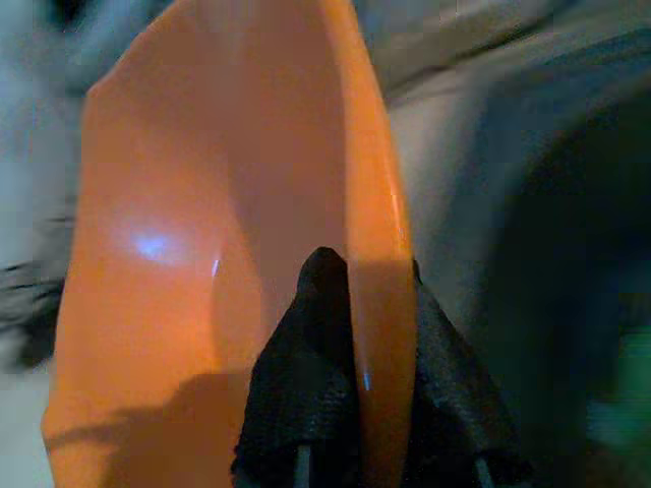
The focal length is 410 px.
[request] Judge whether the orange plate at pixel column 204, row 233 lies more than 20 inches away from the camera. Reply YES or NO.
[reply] NO
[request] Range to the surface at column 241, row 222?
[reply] About 18.0 centimetres from the camera.
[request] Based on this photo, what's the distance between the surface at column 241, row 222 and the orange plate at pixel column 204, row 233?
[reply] It comes to 2.6 centimetres.
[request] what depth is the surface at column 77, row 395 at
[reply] Estimated at 18.5 centimetres.
